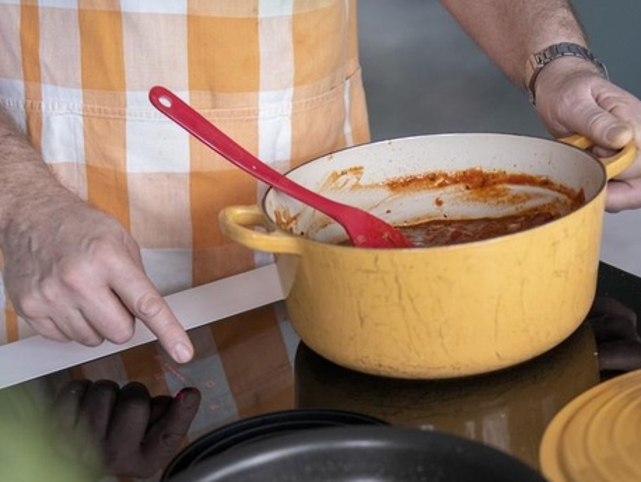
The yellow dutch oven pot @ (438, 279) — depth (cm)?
Roughly 125.5 cm.

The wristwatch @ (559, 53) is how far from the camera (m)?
It's roughly 1.680 m from the lens.

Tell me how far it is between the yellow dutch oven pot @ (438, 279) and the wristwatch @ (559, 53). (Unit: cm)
50.3 cm or so.

